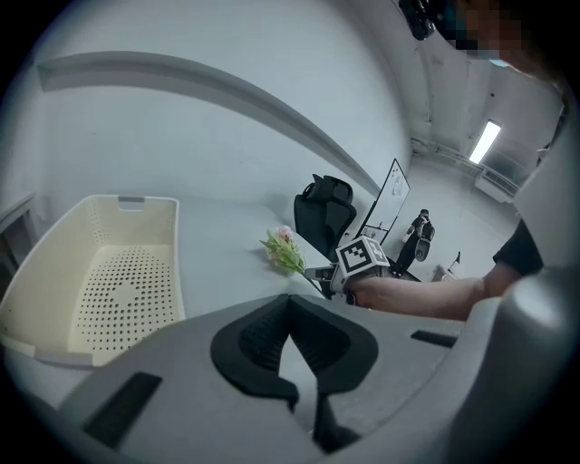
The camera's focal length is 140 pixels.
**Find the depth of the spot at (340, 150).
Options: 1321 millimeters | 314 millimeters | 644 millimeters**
1321 millimeters

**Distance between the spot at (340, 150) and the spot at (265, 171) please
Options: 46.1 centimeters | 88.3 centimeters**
88.3 centimeters

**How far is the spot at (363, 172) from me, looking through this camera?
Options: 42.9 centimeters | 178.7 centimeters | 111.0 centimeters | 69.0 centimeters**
178.7 centimeters

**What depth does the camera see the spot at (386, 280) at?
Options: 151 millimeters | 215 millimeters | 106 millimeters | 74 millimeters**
215 millimeters

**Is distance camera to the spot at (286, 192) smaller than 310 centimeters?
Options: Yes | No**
Yes

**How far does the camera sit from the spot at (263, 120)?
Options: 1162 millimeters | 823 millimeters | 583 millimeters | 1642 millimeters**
823 millimeters

